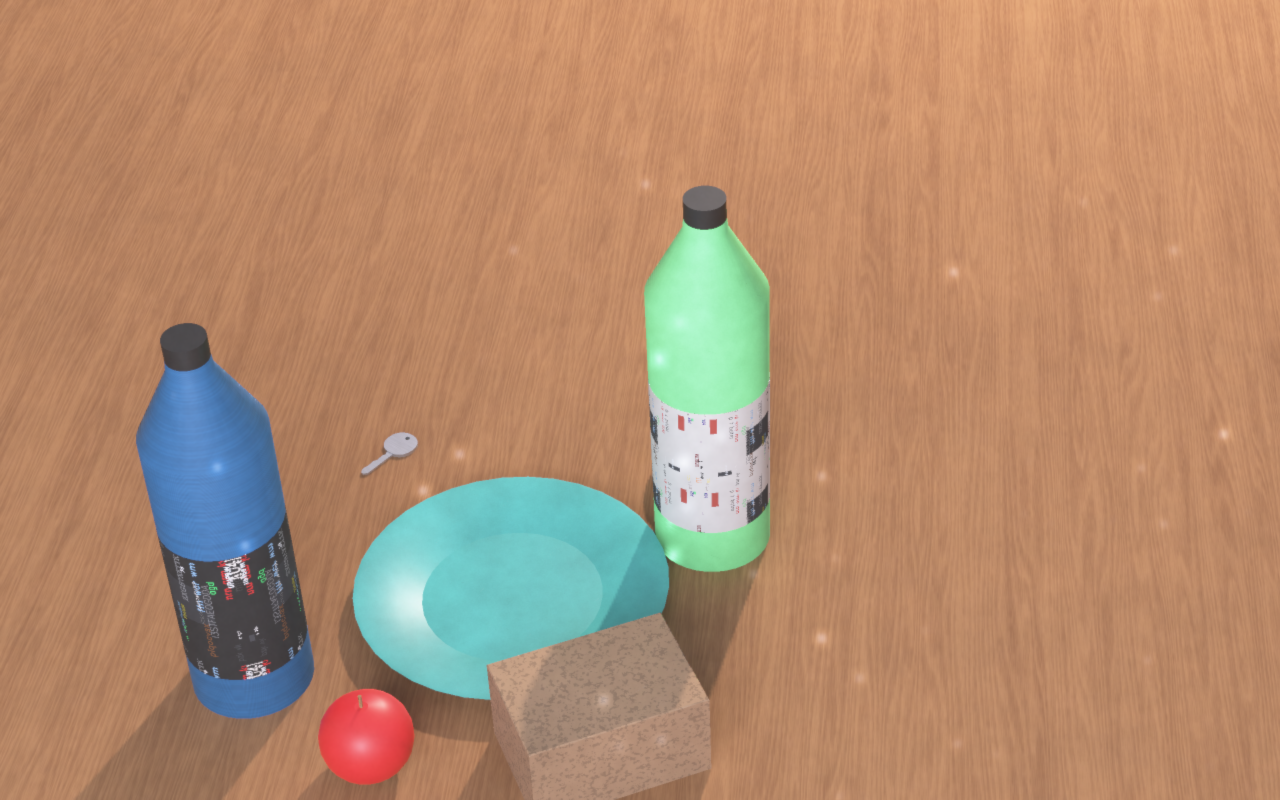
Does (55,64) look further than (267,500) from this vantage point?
Yes

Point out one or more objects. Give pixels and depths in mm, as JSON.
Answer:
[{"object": "key", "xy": [394, 449], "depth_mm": 1873}]

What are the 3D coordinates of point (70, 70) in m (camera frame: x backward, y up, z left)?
(-2.339, 0.330, 0.570)

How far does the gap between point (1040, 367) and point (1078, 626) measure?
0.297m

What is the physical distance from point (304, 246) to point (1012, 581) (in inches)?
28.81

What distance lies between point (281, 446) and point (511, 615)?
281 millimetres

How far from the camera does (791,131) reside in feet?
7.239

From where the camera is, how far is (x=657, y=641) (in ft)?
5.268

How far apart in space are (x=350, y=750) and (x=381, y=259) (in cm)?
62.0

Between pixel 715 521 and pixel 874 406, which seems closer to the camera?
pixel 715 521

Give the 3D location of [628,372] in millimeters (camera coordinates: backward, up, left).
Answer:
(-1941, 23, 10)

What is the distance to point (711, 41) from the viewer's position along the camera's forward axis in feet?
7.661

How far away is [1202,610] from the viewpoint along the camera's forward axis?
170.6 centimetres

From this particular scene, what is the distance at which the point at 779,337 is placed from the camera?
1969mm

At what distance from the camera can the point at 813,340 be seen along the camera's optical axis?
196.4cm

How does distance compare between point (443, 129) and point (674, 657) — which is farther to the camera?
point (443, 129)

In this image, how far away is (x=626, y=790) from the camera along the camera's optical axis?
1588 mm

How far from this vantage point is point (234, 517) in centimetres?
154.2
